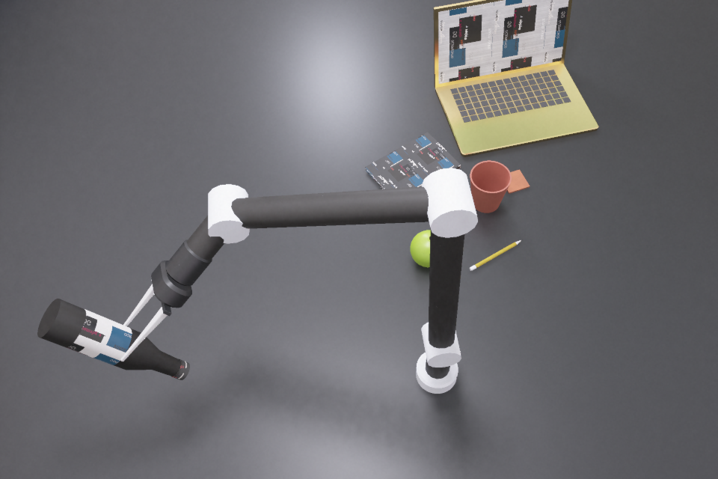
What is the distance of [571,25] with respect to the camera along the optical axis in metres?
1.837

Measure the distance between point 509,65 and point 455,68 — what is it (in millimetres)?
137

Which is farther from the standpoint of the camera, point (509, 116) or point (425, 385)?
point (509, 116)

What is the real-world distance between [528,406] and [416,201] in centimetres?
59.5

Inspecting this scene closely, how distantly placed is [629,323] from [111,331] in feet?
3.095

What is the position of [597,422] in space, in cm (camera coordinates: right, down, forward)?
(42.5, 32.6, 126.3)

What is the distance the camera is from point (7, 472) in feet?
4.086

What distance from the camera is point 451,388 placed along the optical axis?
51.22 inches

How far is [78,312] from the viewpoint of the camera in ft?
3.336

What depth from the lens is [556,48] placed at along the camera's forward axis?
5.612 feet

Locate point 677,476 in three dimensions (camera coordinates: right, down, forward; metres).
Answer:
(0.542, 0.403, 1.208)

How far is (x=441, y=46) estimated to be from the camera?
164.1 cm

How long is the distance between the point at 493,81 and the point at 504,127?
0.491 ft

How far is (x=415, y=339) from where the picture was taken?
1.362 meters

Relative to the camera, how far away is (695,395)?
1285 mm

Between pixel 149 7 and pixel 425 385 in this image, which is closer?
pixel 425 385

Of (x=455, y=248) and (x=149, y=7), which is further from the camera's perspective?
(x=149, y=7)
